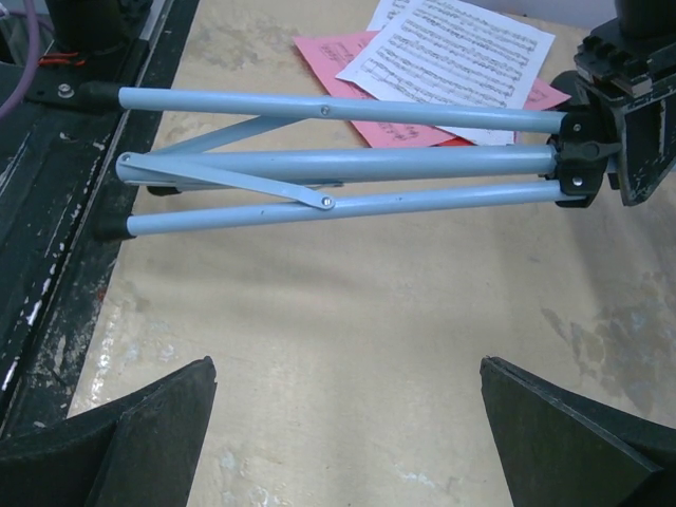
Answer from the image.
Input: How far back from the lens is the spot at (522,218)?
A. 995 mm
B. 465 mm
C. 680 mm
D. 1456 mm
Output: B.
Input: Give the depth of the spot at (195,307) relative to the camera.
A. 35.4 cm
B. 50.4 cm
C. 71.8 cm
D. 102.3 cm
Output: A.
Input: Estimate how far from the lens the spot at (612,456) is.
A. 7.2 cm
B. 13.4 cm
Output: A.
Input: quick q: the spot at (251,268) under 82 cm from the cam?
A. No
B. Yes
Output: B.
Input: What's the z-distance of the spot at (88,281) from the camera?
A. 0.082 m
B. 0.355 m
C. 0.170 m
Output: B.
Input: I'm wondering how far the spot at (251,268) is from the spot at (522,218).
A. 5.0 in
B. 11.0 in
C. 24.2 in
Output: B.
